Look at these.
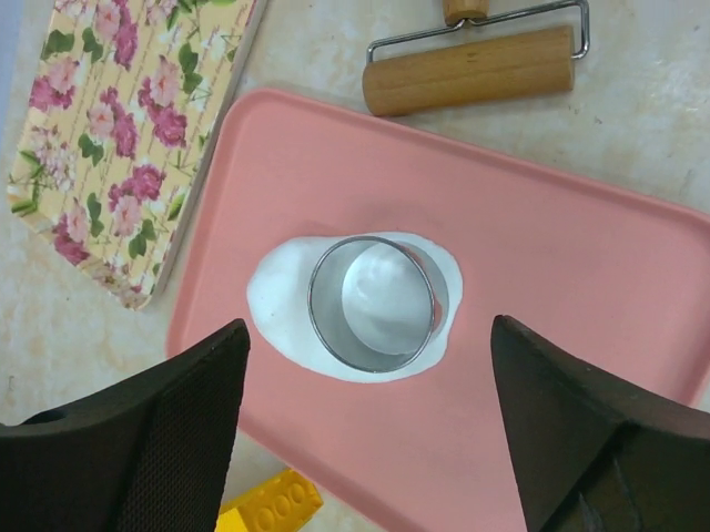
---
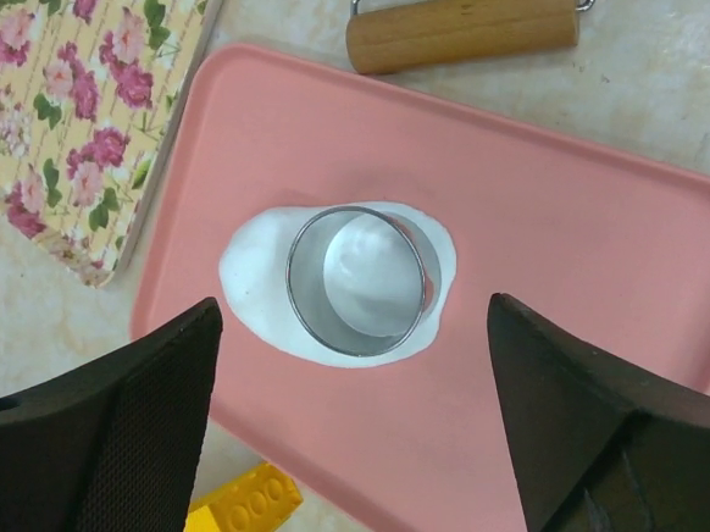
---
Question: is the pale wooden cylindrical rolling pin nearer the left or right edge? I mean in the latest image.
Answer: right

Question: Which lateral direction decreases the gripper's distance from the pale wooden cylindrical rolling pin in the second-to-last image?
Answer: right

